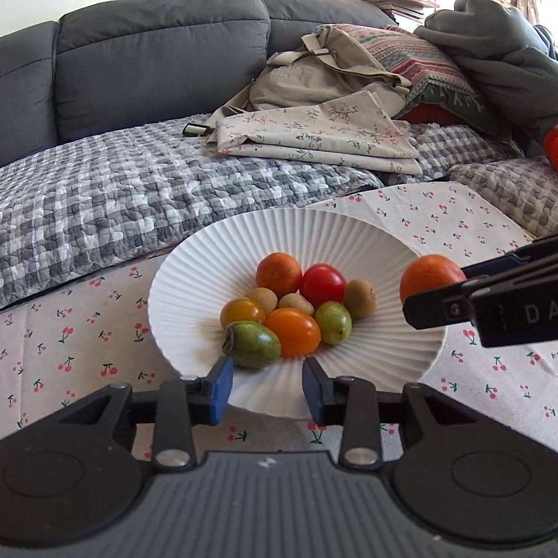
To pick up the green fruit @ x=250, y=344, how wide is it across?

The green fruit @ x=250, y=344 measures 33 mm across.

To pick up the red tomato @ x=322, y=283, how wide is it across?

The red tomato @ x=322, y=283 measures 35 mm across.

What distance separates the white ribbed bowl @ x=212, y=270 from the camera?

The camera is separated from the white ribbed bowl @ x=212, y=270 by 260 mm.

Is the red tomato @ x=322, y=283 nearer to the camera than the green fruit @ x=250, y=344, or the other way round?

In this photo, of the green fruit @ x=250, y=344 and the red tomato @ x=322, y=283, the one closer to the camera is the green fruit.

